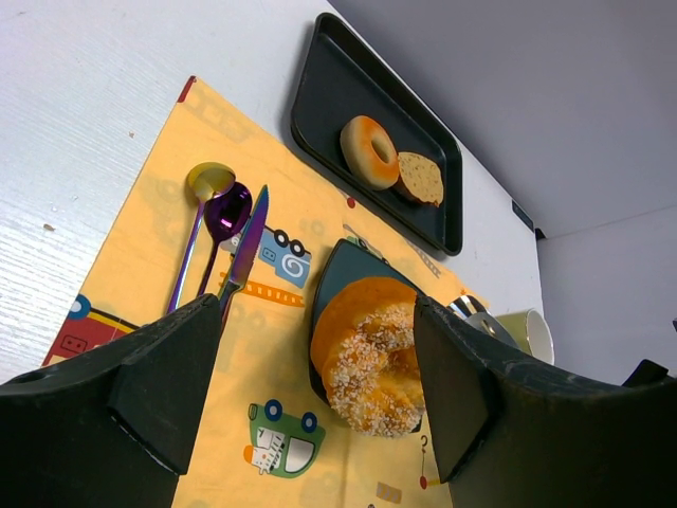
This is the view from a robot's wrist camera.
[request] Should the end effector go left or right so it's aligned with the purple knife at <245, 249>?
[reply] left
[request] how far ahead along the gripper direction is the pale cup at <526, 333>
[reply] about 17.1 cm
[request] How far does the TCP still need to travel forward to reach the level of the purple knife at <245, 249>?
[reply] about 17.1 cm
